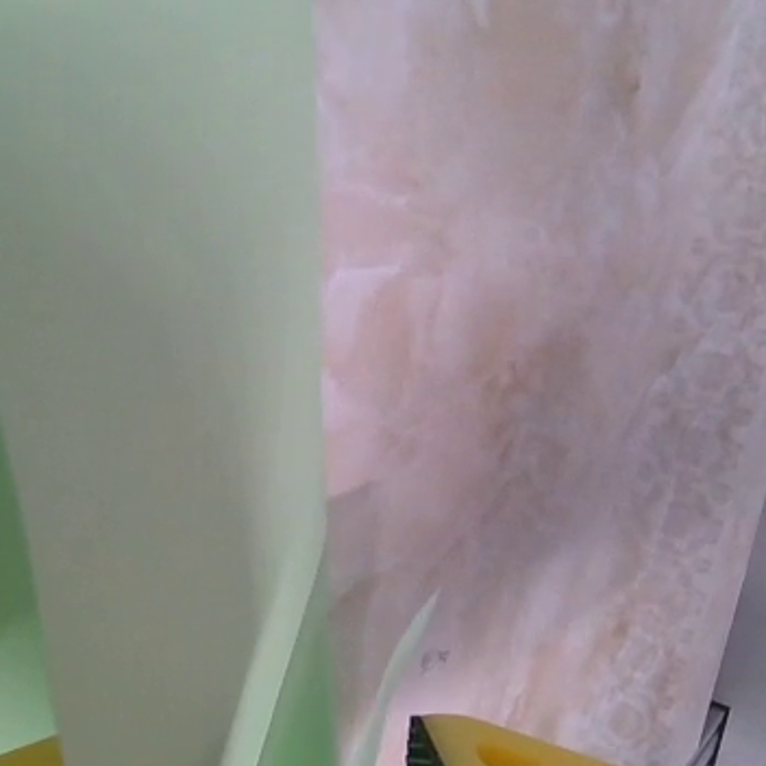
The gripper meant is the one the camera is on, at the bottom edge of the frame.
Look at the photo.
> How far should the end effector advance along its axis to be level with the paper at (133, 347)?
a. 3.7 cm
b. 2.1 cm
a. 3.7 cm
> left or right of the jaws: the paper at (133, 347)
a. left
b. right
a. left
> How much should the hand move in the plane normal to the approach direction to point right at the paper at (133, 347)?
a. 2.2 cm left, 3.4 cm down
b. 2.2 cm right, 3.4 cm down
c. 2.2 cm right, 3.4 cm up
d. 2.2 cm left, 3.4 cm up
d. 2.2 cm left, 3.4 cm up
